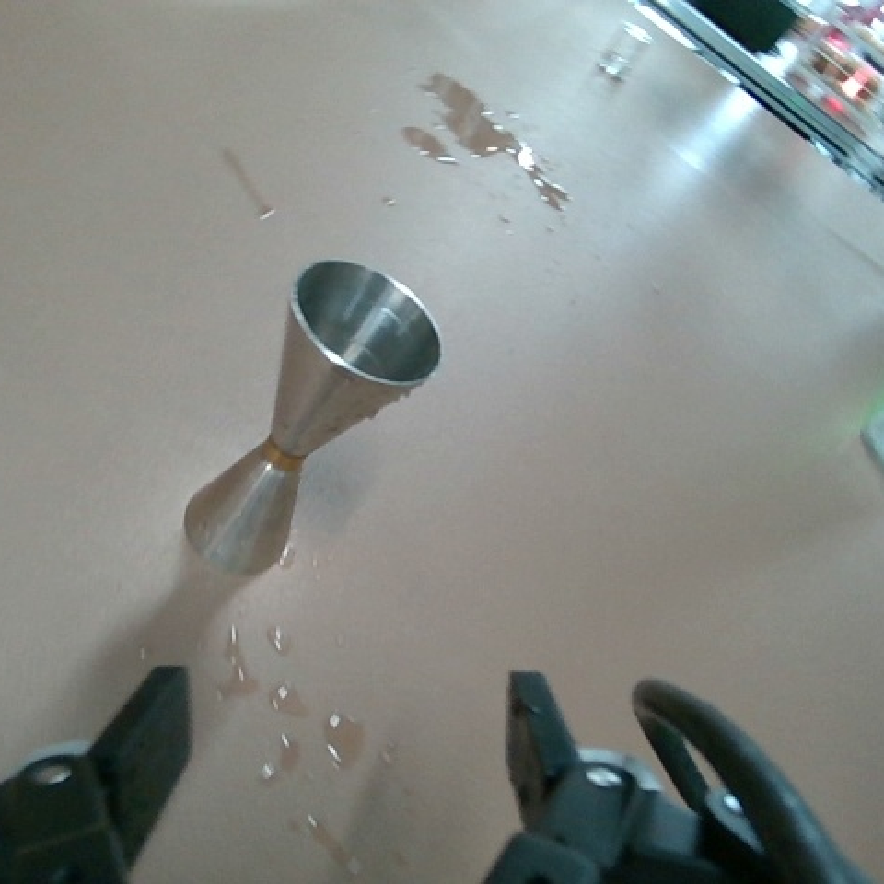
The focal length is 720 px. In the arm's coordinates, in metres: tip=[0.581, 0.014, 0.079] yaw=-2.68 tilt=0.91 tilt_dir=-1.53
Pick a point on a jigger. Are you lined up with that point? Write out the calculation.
Jigger: at (317, 407)
Where the gripper would land if lowered vertically: (237, 810)
Offset right in the picture ≈ -0.017 m, ignoring height (the point only appears right of the landing spot because of the viewpoint)
Offset up in the picture ≈ 0.083 m
Picture right, in the arm's axes = (cos(yaw), sin(yaw)) = (cos(-2.68), sin(-2.68)) = (-0.895, -0.445)
Picture up, in the arm's axes = (-sin(yaw), cos(yaw)) = (0.445, -0.895)
Move = offset right × picture right + offset up × picture up = -0.017 × (-0.895, -0.445) + 0.083 × (0.445, -0.895) = (0.052, -0.067) m
Target = tip + move = (0.581, 0.014) + (0.052, -0.067) = (0.633, -0.053) m
Length of the move = √(0.052² + (-0.067)²) = 0.085 m
Lined up (within 0.02 m)? 0.085 ≥ 0.02, so no
